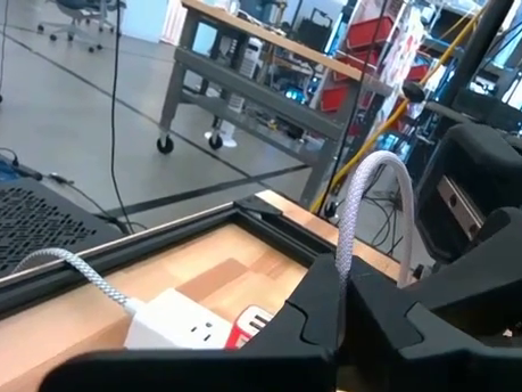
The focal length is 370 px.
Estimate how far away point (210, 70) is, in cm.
223.9
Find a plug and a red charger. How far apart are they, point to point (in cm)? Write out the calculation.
Plug: pixel (174, 324), depth ≈ 28.5 cm
Red charger: pixel (255, 317), depth ≈ 27.6 cm
Difference in the image plane ≈ 6.4 cm
Depth difference = 28.5 − 27.6 = 0.9 cm
Distance = √(difference in the image plane² + depth difference²) = √(6.4² + 0.9²) = 6.5 cm
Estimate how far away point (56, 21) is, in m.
4.05
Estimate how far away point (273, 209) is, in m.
0.58
